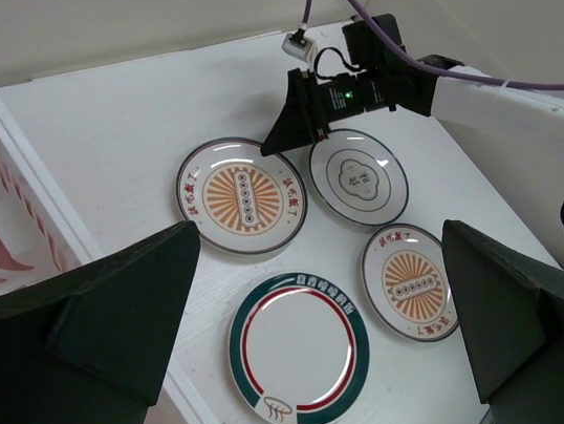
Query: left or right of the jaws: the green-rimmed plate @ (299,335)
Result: left
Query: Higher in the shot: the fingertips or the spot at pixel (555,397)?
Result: the fingertips
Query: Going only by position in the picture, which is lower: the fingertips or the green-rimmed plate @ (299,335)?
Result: the green-rimmed plate @ (299,335)
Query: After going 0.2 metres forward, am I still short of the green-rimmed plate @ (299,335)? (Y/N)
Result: N
